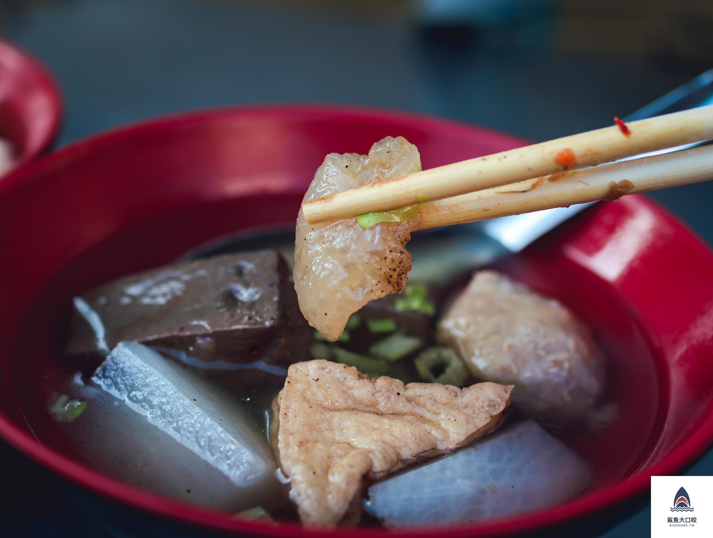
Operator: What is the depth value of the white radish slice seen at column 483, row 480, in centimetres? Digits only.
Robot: 15.2
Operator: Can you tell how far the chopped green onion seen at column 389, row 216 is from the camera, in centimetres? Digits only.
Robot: 14.3
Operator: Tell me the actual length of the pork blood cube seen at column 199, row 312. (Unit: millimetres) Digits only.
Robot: 50
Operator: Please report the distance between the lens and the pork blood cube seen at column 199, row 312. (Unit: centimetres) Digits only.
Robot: 17.8
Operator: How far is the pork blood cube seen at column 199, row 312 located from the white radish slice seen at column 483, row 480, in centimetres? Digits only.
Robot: 7.0
